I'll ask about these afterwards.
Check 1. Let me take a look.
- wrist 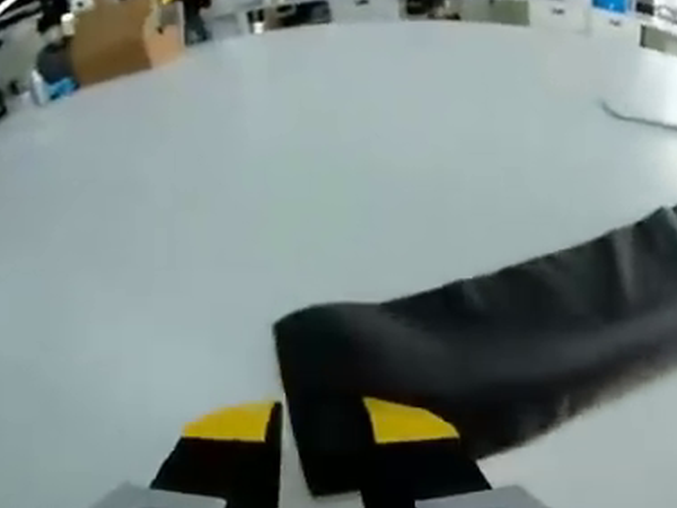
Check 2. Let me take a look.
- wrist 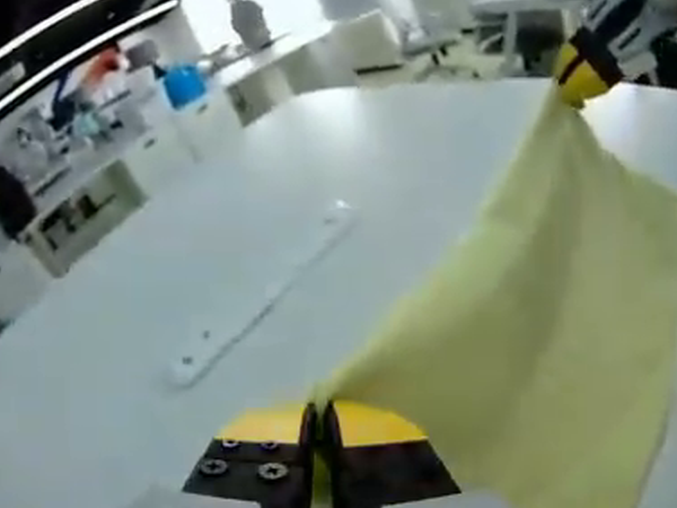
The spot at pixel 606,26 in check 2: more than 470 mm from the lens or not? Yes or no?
No
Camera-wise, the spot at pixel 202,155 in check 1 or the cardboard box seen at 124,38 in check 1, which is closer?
The spot at pixel 202,155 in check 1
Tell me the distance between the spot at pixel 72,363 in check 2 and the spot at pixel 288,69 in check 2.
2963 mm
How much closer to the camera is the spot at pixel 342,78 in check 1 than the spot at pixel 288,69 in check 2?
2386 mm
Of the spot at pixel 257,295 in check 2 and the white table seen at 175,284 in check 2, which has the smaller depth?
The spot at pixel 257,295 in check 2
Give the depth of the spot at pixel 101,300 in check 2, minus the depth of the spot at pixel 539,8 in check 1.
-1124 mm
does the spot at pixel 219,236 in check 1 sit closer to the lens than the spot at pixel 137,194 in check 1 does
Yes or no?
Yes
